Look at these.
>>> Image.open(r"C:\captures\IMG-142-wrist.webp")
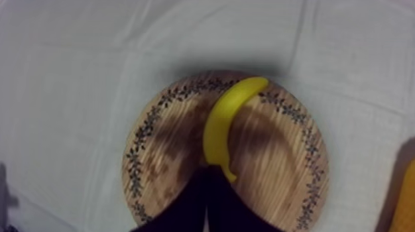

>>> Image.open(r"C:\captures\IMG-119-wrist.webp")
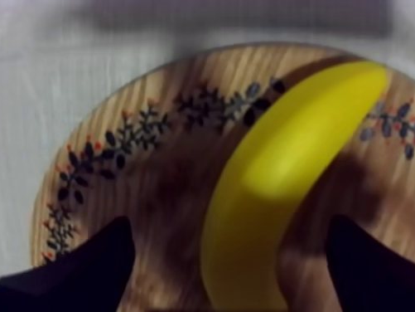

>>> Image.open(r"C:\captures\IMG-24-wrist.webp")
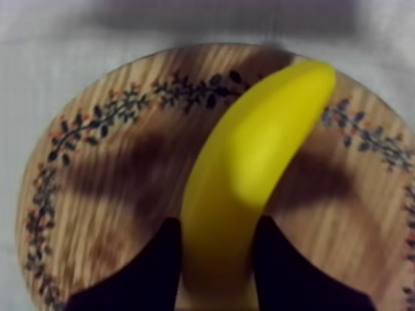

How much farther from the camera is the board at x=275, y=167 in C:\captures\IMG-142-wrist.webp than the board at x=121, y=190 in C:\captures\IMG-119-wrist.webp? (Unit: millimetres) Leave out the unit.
201
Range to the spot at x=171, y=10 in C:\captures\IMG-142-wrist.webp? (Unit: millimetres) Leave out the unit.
407
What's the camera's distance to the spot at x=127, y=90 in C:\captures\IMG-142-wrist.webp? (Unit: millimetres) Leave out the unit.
408
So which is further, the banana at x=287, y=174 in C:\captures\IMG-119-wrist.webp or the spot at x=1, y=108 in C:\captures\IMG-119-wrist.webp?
spot at x=1, y=108 in C:\captures\IMG-119-wrist.webp
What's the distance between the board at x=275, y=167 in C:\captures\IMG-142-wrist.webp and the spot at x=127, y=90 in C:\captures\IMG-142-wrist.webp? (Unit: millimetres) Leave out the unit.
262
